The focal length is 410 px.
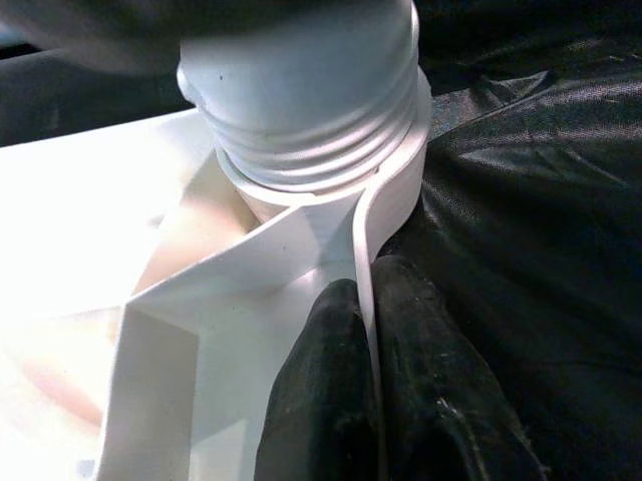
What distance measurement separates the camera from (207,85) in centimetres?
7.7

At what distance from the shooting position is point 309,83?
72 millimetres

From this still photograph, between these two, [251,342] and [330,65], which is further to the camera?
[251,342]

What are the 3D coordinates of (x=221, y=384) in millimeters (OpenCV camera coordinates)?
(-31, 42, 120)

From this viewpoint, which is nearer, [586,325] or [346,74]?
[346,74]

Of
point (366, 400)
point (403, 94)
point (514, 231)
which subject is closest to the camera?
point (366, 400)

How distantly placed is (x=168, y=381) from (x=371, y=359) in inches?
2.76

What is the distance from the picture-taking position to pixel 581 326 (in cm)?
9.6

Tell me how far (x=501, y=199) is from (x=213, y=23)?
0.088 metres

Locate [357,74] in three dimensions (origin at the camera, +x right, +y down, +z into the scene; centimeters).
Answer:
(0.6, -3.0, 7.5)

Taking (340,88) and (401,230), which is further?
(401,230)

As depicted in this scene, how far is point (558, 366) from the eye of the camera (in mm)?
91

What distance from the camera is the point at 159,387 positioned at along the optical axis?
0.360ft

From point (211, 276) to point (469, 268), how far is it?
0.231 ft

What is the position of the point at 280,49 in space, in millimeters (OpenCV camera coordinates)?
(-8, -33, 71)

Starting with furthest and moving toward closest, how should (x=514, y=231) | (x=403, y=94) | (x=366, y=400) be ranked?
(x=514, y=231) > (x=403, y=94) > (x=366, y=400)

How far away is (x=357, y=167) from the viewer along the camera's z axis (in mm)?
90

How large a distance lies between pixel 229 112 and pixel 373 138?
30 mm

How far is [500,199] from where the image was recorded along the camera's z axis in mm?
117

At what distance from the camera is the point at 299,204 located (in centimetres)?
9.5

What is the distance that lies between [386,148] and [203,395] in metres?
0.088

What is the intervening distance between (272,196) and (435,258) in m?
0.051

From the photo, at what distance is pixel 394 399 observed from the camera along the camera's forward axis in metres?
0.062
